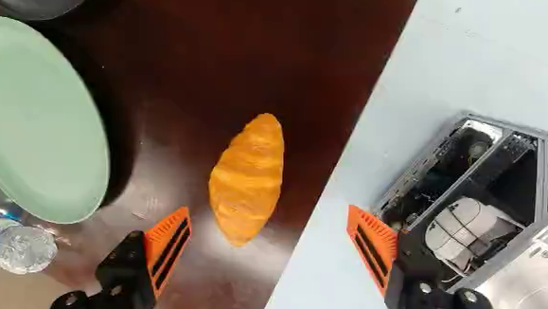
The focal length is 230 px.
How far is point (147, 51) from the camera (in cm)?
22.0
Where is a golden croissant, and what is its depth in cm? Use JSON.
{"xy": [245, 180], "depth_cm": 19.3}
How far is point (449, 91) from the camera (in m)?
0.791
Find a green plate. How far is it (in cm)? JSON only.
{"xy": [30, 118], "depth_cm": 27.7}
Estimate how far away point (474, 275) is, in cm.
44.0
